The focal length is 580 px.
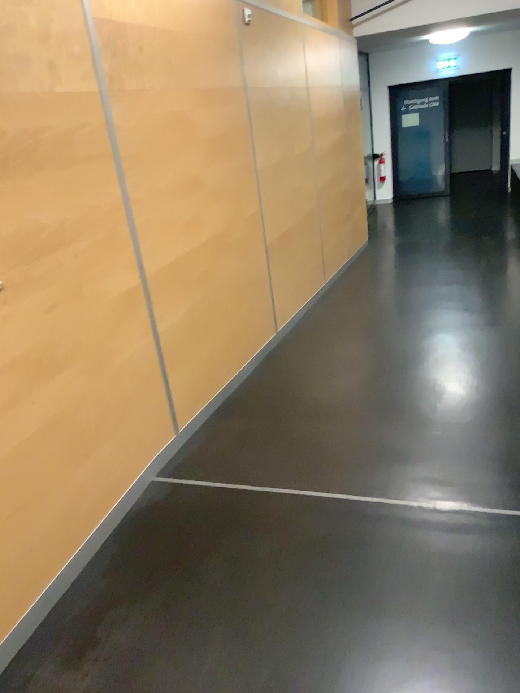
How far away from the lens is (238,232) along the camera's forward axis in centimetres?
349

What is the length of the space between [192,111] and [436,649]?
2516 mm

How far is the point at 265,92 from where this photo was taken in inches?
158

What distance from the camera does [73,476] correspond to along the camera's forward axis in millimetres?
1997

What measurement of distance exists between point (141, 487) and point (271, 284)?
2045mm

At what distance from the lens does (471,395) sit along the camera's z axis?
2.95 m

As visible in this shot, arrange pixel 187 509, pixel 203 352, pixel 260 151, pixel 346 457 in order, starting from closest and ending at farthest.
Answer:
pixel 187 509 < pixel 346 457 < pixel 203 352 < pixel 260 151

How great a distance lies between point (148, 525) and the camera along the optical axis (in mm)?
2209

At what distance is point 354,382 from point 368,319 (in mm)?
1249

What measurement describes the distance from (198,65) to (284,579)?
2.46m

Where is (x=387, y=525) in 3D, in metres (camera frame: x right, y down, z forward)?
(0.45, 0.66, 2.04)

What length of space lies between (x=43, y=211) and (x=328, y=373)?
204 cm

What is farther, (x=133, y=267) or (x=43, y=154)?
(x=133, y=267)

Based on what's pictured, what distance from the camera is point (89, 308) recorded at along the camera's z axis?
2.09 metres

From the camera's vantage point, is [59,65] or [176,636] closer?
[176,636]

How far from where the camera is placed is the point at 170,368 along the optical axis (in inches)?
106

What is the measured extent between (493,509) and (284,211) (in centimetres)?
289

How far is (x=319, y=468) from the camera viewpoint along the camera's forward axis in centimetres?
243

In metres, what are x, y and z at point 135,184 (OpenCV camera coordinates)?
(-0.51, -0.64, 2.38)

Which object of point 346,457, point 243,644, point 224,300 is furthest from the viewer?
point 224,300

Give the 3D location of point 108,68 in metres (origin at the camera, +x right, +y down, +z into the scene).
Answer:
(-0.57, -1.03, 2.18)

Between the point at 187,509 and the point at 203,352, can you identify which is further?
the point at 203,352

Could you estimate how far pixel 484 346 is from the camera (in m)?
3.63
